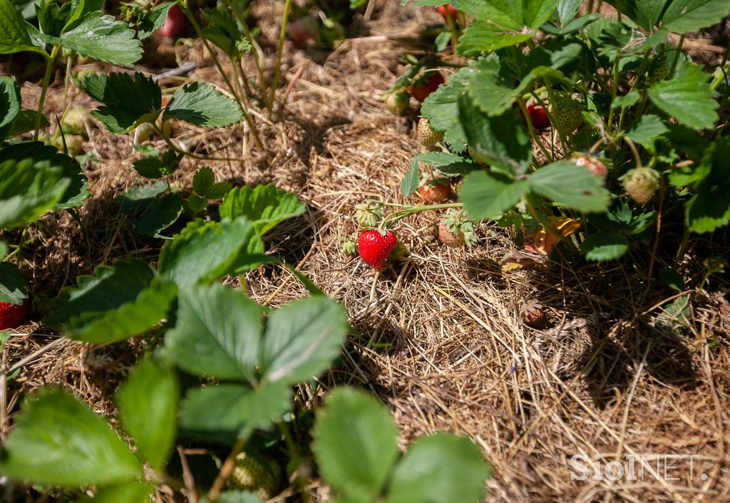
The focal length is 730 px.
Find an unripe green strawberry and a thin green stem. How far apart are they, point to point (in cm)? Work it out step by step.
Unripe green strawberry: pixel (255, 475), depth: about 40.5 cm
Thin green stem: pixel (44, 89), depth: about 51.5 cm
Gap in the image plane: about 29.0 cm
Depth gap = 51.5 - 40.5 = 11.0 cm
Distance = sqrt(gap in the image plane^2 + depth gap^2) = sqrt(29.0^2 + 11.0^2) = 31.0 cm
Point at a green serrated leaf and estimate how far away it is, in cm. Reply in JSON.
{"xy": [113, 302], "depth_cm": 41.2}
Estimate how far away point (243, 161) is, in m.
0.607
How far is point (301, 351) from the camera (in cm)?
36.4
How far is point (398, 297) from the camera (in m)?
0.509
